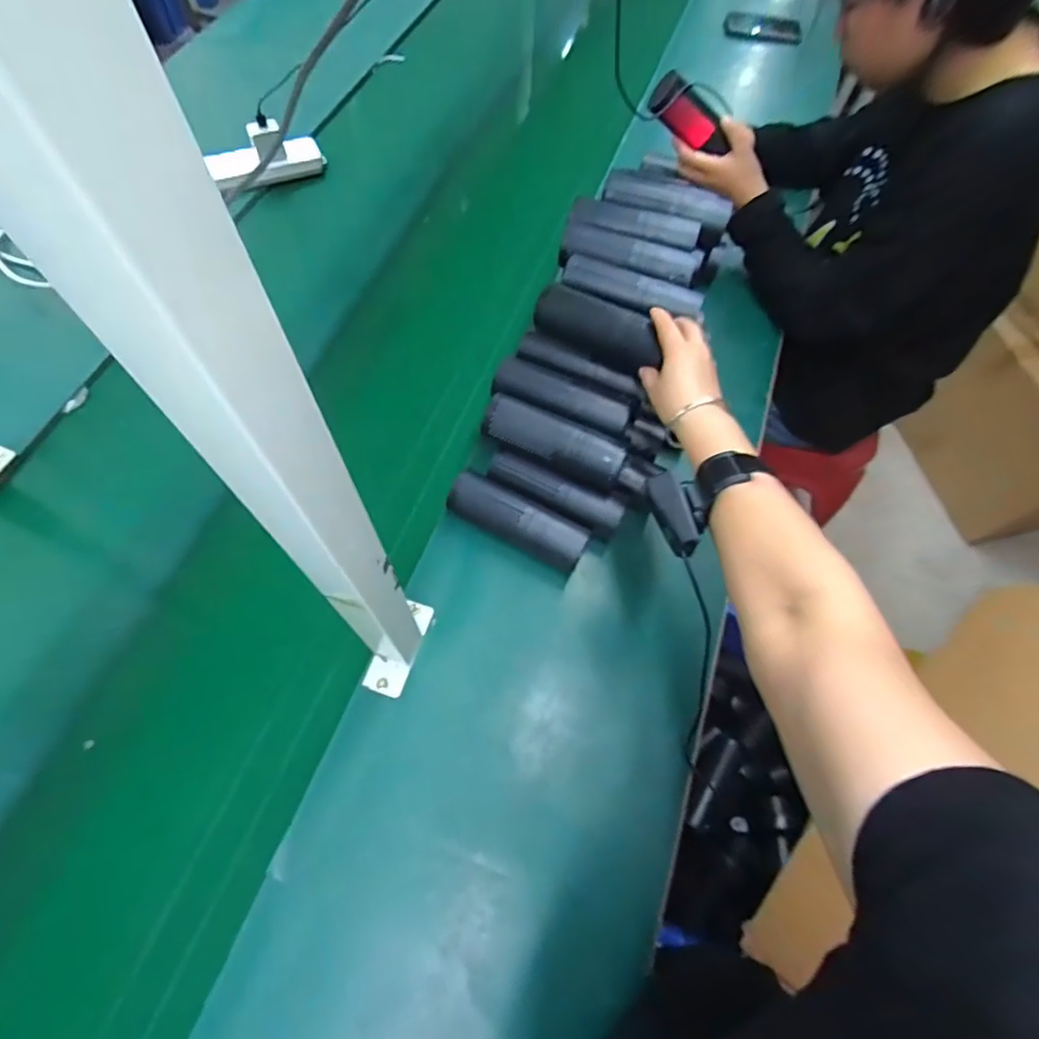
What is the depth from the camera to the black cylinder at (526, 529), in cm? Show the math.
Edge pixels: (451, 487), (581, 557)
Physical size across the view: about 16.6 cm
Size in pixels = sqrt((581 - 451)^2 + (557 - 487)^2) = 148 px
Focal length: about 560 px
Distance = focal length * physical size / size in pixels = 560 * 16.6 / 148 = 62.8 cm
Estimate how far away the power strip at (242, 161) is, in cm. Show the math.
Edge pixels: (210, 176), (322, 154)
Physical size across the view: about 18.2 cm
Size in pixels = sqrt((322 - 210)^2 + (176 - 154)^2) = 114 px
Distance = focal length * physical size / size in pixels = 560 * 18.2 / 114 = 89.4 cm
